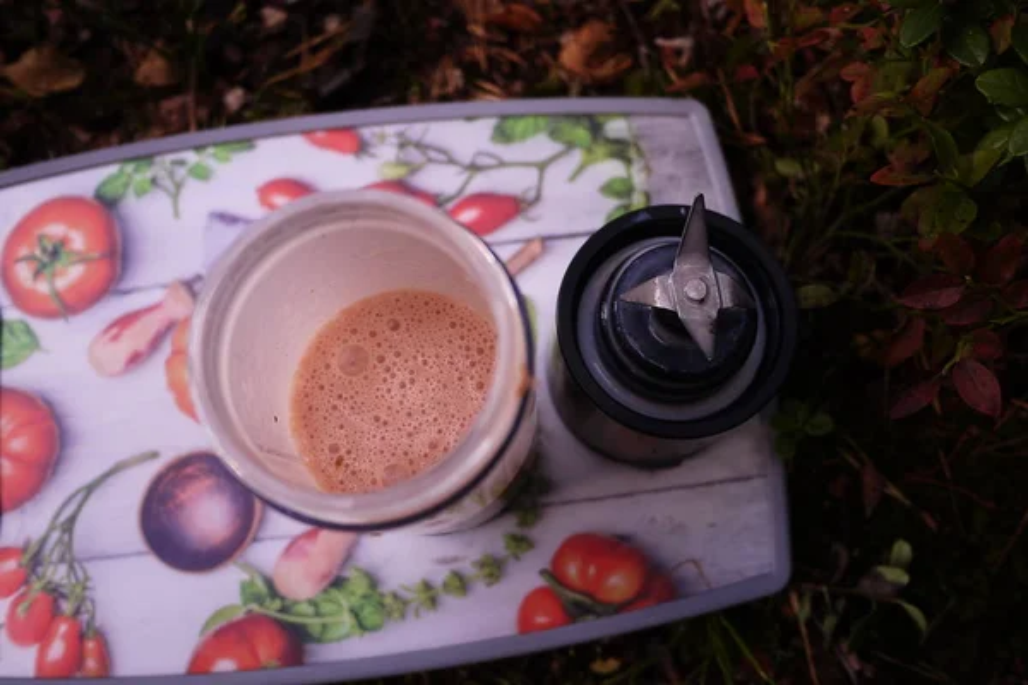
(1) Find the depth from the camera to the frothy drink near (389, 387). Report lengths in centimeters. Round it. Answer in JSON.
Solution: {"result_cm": 42}
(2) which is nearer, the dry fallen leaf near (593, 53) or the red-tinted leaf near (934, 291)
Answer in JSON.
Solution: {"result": "red-tinted leaf"}
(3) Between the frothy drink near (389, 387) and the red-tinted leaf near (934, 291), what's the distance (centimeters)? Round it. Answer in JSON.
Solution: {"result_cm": 20}
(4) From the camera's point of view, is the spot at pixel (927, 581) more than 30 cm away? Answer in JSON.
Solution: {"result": true}
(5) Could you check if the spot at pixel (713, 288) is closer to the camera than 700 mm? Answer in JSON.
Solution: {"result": true}
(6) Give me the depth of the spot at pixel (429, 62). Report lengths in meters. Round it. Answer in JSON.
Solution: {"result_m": 0.64}
